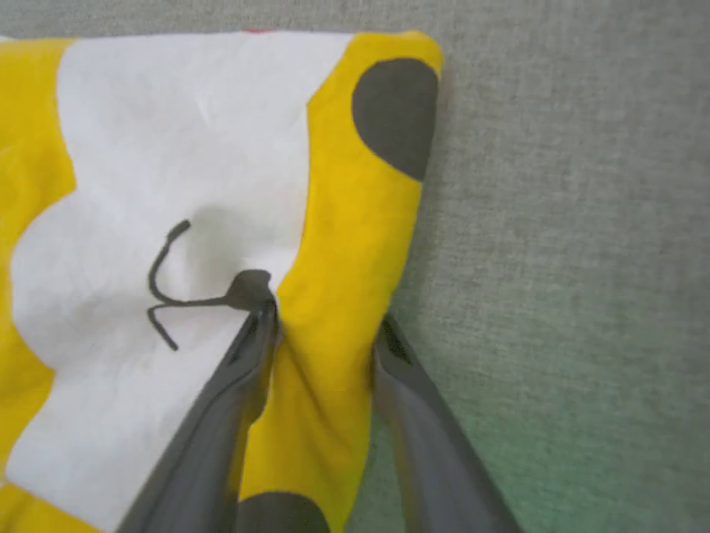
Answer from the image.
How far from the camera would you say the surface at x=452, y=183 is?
9.3 centimeters.
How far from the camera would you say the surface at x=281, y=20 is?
10.6 centimeters.
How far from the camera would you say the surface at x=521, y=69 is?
9.3 centimeters.
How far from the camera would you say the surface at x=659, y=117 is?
8.5 centimeters.
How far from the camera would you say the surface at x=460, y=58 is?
9.5 centimeters.
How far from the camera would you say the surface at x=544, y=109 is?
9.1 centimeters.
